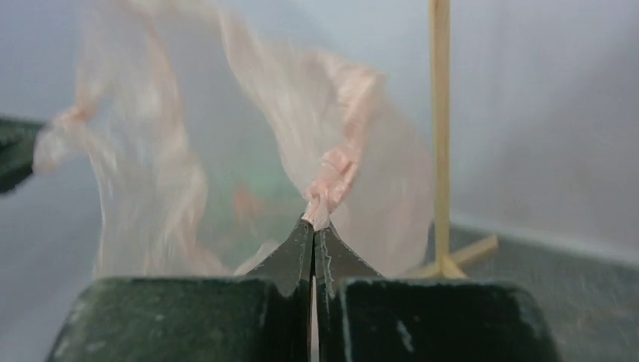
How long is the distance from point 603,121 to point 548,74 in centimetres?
11.7

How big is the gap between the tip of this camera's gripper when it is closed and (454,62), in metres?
0.568

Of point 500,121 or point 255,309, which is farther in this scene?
point 500,121

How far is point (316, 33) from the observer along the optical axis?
72.3cm

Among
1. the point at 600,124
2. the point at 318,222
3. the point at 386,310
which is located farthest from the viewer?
the point at 600,124

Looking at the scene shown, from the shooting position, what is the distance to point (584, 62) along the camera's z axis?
19.46 inches

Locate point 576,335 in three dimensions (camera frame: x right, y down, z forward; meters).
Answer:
(0.418, 0.247, 0.522)

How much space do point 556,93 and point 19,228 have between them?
1.007m

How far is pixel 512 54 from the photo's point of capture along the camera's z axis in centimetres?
53.9

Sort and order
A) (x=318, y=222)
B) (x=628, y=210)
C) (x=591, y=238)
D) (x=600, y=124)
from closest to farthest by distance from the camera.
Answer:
(x=318, y=222) < (x=600, y=124) < (x=628, y=210) < (x=591, y=238)

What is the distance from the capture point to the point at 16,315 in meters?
0.649

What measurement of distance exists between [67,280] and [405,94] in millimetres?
838

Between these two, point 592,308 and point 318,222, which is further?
point 592,308

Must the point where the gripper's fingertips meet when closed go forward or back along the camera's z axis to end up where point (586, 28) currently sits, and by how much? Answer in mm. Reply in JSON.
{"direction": "forward", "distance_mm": 321}

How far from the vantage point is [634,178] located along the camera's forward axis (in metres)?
0.547

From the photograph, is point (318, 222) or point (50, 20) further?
point (50, 20)

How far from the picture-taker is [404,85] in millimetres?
679

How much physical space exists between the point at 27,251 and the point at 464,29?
0.926m

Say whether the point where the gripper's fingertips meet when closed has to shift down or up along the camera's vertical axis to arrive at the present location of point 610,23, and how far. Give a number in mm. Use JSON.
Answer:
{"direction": "up", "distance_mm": 239}

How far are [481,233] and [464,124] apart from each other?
0.247m

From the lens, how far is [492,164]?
2.198 ft

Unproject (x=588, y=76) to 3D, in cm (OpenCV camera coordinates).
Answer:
(42.0, -16.4, 50.2)

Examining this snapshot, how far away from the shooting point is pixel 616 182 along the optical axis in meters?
0.566

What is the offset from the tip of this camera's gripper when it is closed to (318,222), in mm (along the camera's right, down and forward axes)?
(2, -1, -22)

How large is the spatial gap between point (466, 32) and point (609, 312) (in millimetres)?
527

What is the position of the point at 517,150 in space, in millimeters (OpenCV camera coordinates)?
(385, -61, 626)

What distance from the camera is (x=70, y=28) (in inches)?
24.70
